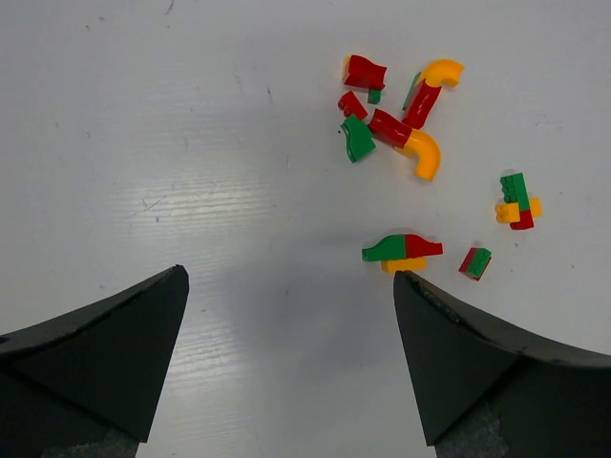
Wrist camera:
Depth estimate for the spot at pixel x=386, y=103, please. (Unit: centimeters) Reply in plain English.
31.1cm, roughly.

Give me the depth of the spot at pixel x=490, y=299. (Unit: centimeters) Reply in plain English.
Estimated at 32.5cm.

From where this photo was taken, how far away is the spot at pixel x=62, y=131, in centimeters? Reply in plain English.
About 27.9cm from the camera.

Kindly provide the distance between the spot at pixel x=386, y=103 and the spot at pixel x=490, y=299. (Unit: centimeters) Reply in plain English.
approx 19.1cm

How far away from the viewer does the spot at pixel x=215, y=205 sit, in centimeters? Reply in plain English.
I'd estimate 29.4cm.

